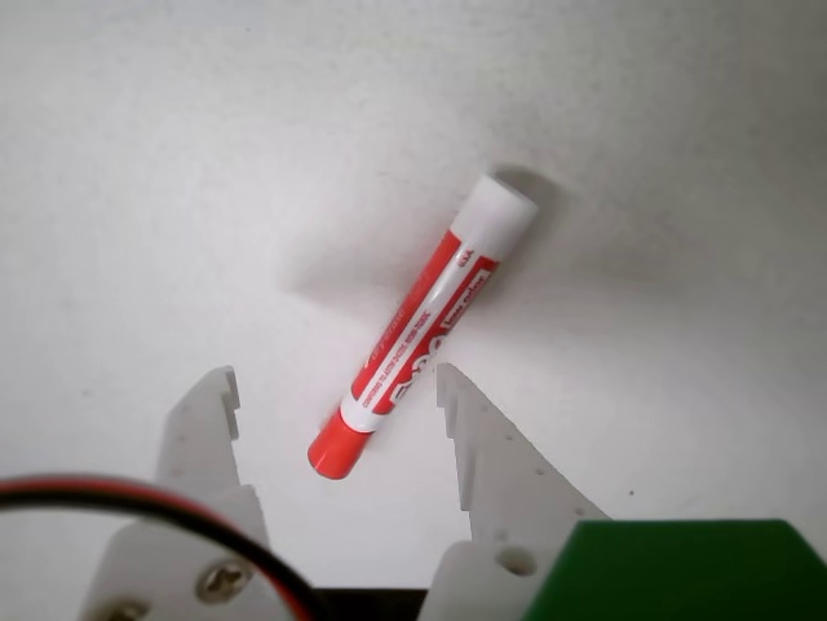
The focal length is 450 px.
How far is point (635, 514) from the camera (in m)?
0.176
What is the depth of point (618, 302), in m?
0.134
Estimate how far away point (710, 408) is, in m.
0.152
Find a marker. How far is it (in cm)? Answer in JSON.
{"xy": [495, 216], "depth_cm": 10.8}
